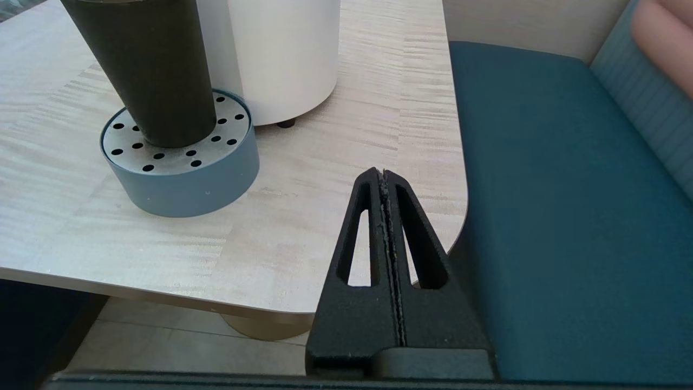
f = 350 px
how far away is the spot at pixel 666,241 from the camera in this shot 60 cm
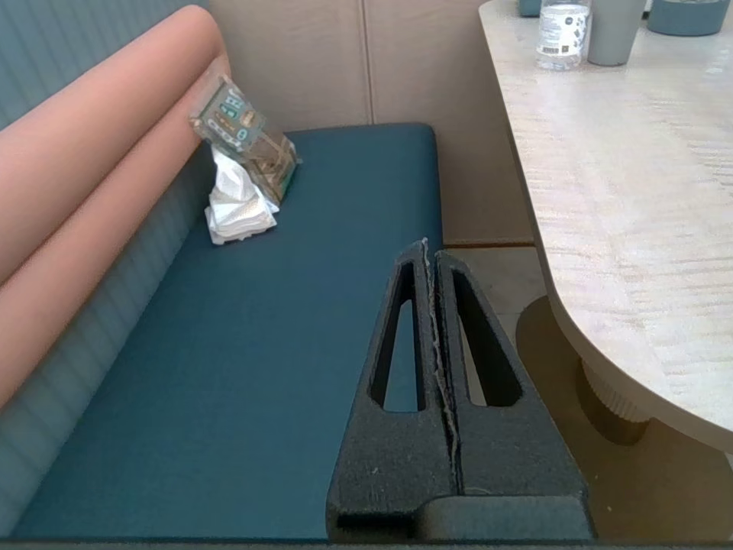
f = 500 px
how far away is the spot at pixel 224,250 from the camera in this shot 104 cm
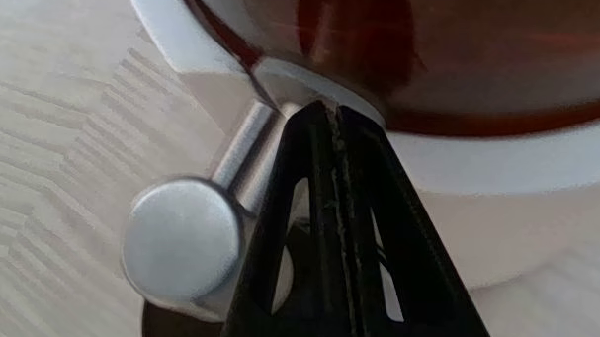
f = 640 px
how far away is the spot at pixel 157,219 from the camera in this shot 12 cm
